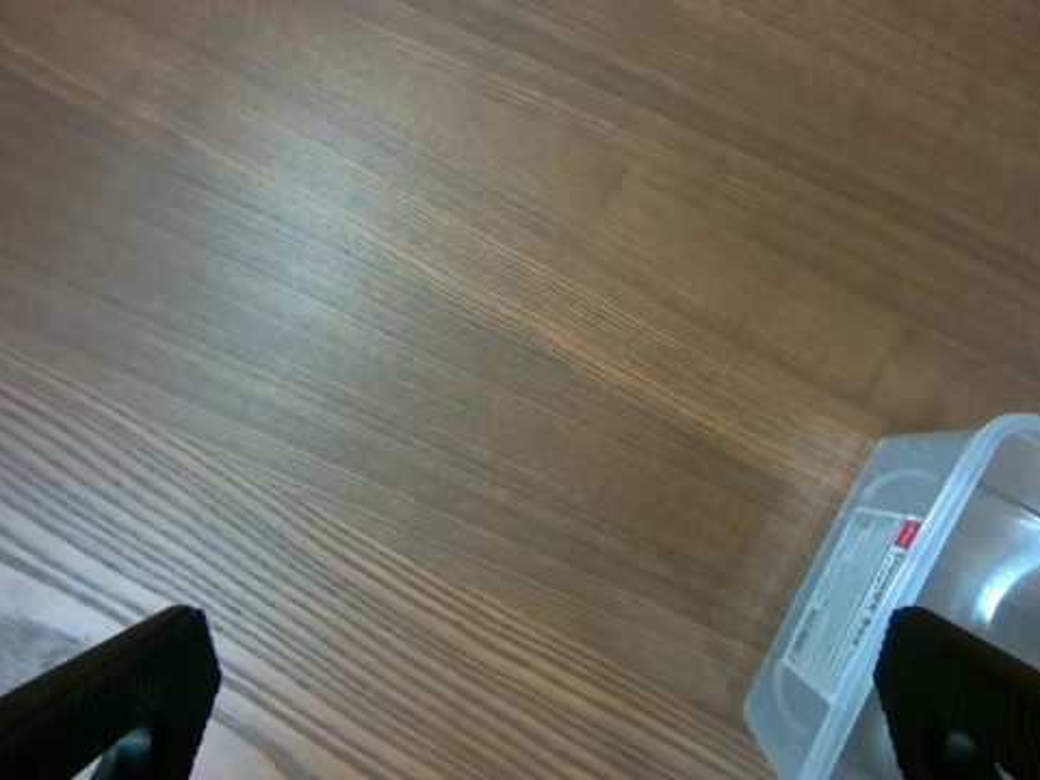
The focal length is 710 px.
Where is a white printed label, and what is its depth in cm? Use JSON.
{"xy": [878, 538], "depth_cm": 30.6}
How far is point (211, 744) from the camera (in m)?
0.34
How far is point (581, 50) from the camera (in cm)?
35.8
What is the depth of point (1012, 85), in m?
0.37
